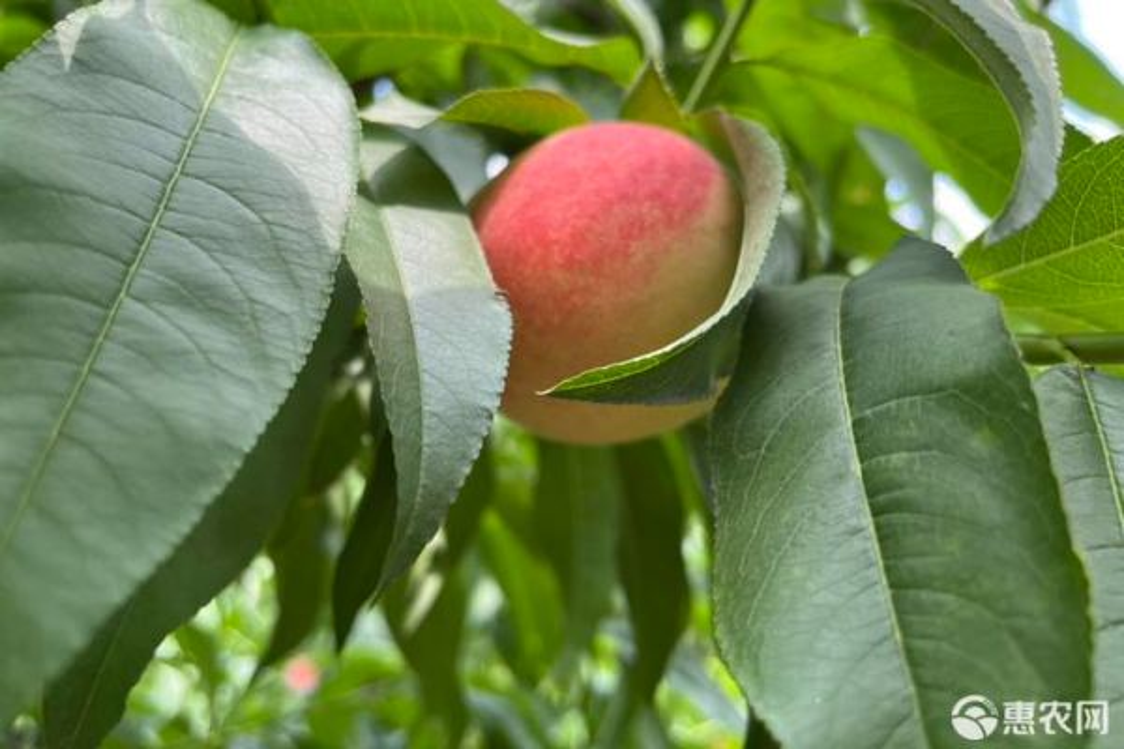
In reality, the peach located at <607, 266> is 6 centimeters wide.
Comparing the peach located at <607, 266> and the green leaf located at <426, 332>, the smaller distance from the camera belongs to the green leaf.
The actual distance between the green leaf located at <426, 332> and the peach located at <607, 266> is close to 7 centimeters.
